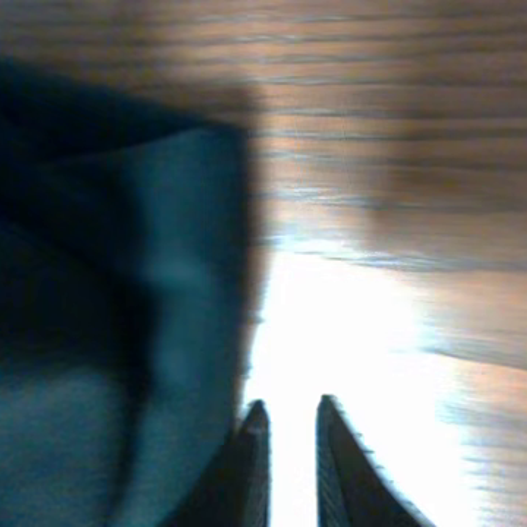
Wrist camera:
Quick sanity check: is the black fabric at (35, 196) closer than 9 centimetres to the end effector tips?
no

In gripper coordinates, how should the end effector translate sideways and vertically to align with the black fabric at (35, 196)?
left 7.9 centimetres, up 2.8 centimetres

